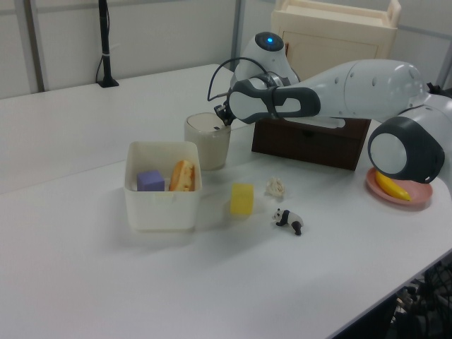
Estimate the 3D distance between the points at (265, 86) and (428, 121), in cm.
38.2
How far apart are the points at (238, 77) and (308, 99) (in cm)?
29.4
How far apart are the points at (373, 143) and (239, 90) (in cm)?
36.0
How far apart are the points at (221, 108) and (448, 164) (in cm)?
65.9
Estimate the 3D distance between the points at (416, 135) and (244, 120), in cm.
41.7
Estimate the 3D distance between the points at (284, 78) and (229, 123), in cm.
33.6
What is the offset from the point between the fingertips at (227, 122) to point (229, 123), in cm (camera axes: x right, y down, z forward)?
0.8, 0.5, -0.6
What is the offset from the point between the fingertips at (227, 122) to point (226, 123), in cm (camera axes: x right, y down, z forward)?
-0.2, 0.4, -1.8
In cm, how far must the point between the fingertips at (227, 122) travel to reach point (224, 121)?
2.6
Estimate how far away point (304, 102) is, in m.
0.835
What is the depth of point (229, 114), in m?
1.226
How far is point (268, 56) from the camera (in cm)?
97.7
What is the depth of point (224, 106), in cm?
119.1
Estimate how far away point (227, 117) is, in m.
1.249
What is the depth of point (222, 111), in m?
1.203
